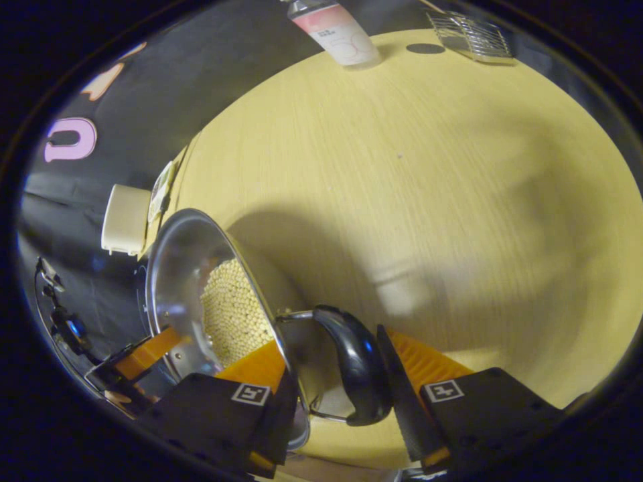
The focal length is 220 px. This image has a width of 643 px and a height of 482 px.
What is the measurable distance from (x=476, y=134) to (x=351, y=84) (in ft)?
0.53

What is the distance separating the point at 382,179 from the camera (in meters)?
0.15

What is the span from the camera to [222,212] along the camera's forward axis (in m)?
0.26

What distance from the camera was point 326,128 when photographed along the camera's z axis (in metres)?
0.19

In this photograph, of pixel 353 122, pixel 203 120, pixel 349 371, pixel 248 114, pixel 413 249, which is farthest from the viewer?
pixel 203 120

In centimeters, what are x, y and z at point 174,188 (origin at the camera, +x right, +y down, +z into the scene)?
(-35.5, -14.3, 41.3)

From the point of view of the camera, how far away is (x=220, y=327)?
0.735 ft

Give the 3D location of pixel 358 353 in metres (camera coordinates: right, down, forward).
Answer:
(0.016, 0.060, 0.087)

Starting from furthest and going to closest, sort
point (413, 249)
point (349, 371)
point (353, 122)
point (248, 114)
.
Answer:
1. point (248, 114)
2. point (353, 122)
3. point (413, 249)
4. point (349, 371)

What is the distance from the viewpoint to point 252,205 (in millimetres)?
225

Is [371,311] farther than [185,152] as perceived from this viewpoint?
No

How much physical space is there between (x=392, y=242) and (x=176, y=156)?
2.089 feet

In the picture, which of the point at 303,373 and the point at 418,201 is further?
the point at 418,201

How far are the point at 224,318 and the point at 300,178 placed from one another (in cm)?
19.7

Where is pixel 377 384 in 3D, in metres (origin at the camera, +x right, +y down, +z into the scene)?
(0.024, 0.075, 0.076)

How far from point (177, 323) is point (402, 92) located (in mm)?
417

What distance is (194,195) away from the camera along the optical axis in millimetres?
330

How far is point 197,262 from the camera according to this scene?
9.32 inches

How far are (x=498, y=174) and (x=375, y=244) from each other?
0.11m

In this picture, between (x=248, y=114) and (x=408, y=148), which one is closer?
(x=408, y=148)

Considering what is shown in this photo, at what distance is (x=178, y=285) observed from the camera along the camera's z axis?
240 millimetres

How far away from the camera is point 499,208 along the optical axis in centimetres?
10.1

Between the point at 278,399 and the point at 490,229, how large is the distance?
0.15 meters
